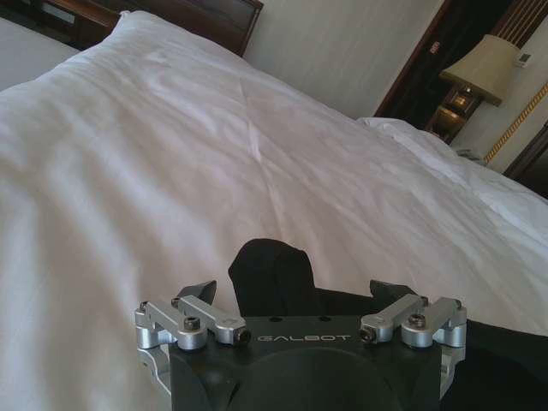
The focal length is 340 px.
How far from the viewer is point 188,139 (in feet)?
1.41

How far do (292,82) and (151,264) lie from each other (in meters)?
3.29

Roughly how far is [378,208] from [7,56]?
35.89 inches

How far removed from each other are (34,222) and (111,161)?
111mm

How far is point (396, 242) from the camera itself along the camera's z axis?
0.46m

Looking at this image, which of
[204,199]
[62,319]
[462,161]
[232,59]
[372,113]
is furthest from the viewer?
[372,113]

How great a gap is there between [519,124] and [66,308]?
2.58 metres

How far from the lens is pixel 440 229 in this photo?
60.4 centimetres

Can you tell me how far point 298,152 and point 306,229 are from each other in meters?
0.27

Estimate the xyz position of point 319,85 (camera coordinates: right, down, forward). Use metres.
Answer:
(0.428, -1.236, 3.330)

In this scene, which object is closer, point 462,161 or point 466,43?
point 462,161

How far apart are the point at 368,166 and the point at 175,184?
526mm

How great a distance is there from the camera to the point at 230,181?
36.6 centimetres

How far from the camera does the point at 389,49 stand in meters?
3.26

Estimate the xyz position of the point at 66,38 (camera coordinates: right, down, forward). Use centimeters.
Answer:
(-153.9, -125.5, 244.8)

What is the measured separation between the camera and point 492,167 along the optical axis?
2166 mm

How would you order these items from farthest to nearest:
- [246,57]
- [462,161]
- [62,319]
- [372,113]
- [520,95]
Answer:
[372,113]
[246,57]
[520,95]
[462,161]
[62,319]

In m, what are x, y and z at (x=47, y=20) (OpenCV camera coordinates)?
(-1.689, -1.396, 2.468)

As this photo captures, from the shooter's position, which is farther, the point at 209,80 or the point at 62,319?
the point at 209,80

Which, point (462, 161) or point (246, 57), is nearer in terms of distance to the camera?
point (462, 161)

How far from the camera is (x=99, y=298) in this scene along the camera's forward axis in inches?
7.43

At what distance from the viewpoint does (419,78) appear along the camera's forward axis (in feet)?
10.85

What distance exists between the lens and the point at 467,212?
791mm
